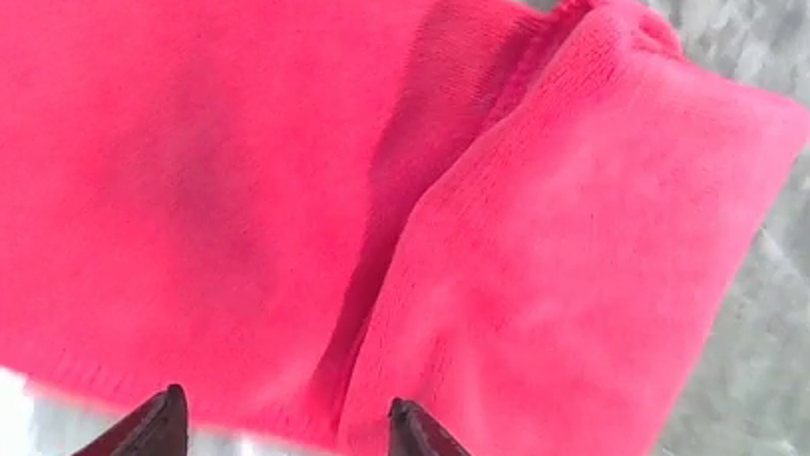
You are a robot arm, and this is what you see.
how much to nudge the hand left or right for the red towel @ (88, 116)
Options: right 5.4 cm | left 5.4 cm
left 5.4 cm
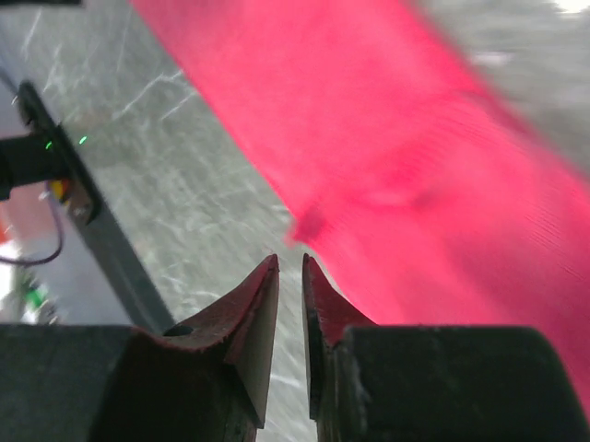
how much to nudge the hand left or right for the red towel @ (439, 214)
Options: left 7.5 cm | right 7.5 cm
right 7.5 cm
